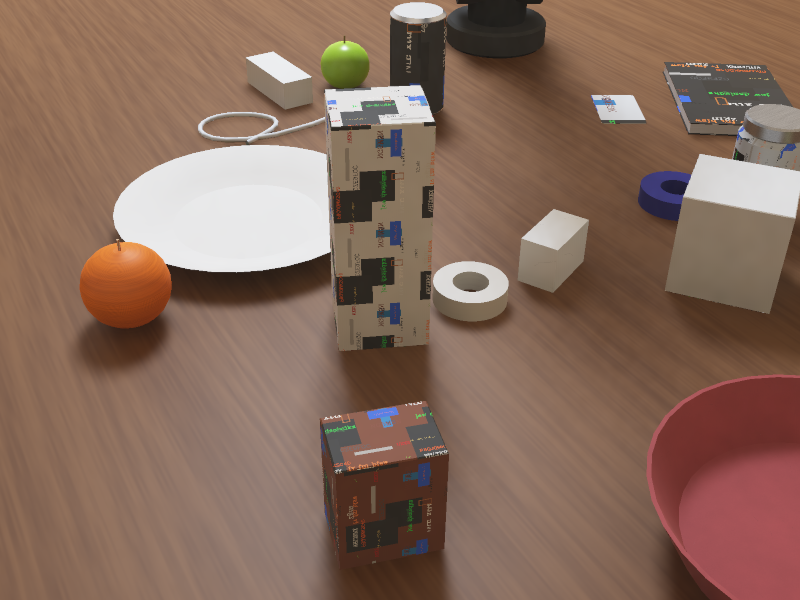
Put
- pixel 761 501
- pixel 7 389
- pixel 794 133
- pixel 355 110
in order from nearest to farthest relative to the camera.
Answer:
pixel 761 501
pixel 355 110
pixel 7 389
pixel 794 133

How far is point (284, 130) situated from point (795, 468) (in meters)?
0.69

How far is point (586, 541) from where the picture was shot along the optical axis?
62.5 centimetres

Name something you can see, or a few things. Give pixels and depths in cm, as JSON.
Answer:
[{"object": "box", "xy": [733, 232], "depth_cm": 80.8}]

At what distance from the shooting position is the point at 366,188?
70.6 cm

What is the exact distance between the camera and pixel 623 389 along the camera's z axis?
751 millimetres

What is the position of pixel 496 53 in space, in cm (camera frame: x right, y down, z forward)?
(13.2, -33.8, 132.6)

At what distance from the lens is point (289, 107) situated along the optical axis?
1.19 m

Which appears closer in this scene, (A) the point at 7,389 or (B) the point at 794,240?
(A) the point at 7,389

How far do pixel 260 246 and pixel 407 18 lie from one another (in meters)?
0.36

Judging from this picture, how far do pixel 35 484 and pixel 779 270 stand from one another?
0.61 metres

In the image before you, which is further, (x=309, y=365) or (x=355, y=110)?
(x=309, y=365)

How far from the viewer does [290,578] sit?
1.964ft

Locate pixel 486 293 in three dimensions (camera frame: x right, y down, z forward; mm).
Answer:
(74, -6, 825)

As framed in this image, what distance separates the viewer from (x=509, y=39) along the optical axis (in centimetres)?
131.6

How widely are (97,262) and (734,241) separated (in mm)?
526

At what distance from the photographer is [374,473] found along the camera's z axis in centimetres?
56.4

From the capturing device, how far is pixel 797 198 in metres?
0.81
